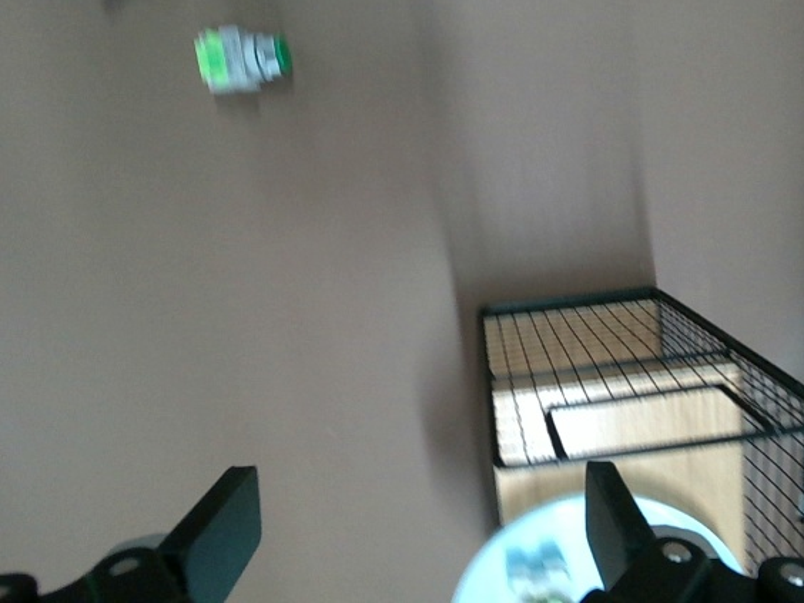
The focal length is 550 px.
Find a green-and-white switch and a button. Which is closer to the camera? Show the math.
Green-and-white switch: pixel (240, 57), depth: about 41.7 cm
Button: pixel (539, 569), depth: about 33.0 cm
Comparison: 33.0 < 41.7
Closer: button
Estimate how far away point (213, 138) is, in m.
0.455
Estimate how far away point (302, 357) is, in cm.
49.3
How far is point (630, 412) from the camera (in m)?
0.331
